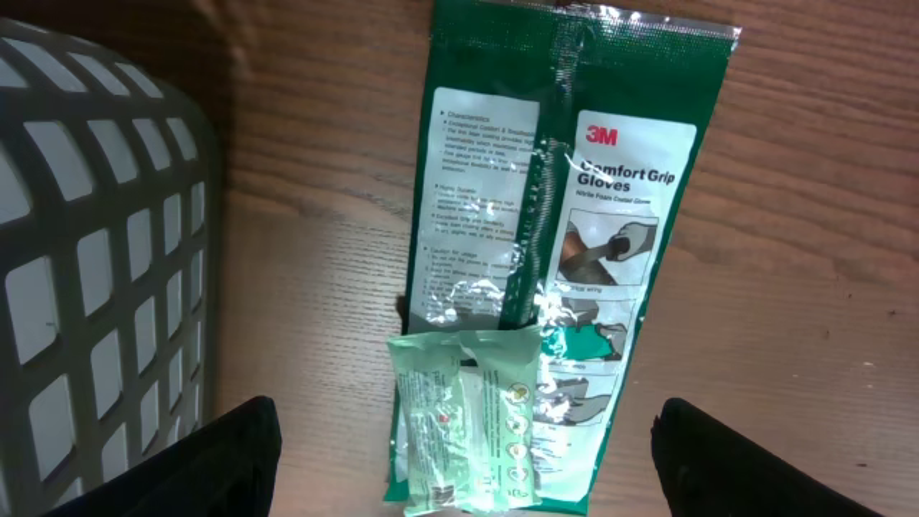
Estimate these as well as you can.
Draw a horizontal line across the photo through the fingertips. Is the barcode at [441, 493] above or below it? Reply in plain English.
The barcode at [441, 493] appears below the fingertips in the photo.
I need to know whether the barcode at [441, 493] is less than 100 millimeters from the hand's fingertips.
No
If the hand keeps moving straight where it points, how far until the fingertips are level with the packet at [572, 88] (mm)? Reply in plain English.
163 millimeters forward.
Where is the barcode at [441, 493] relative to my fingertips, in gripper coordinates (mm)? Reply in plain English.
Move the gripper 12 millimeters left, 174 millimeters down and 115 millimeters forward.
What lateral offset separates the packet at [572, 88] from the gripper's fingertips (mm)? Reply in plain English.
52 millimeters right, more or less.
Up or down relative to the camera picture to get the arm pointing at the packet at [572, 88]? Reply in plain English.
Direction: up.
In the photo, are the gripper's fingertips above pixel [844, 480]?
Yes.
